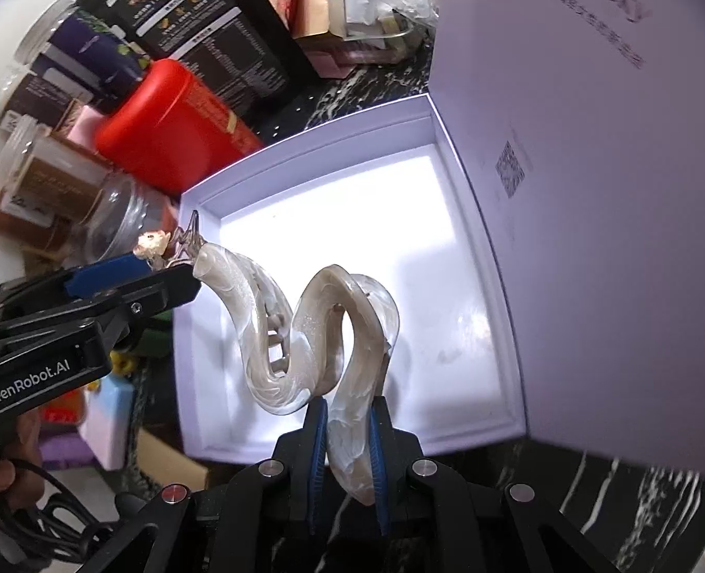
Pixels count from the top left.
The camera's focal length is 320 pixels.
which farther the surface at x=364, y=400 or the surface at x=162, y=332	surface at x=162, y=332
which farther the surface at x=297, y=59 or the surface at x=520, y=446	surface at x=297, y=59
which farther the surface at x=417, y=118 or the surface at x=615, y=239	surface at x=417, y=118
the surface at x=459, y=505 observed depth (centimetres)	6
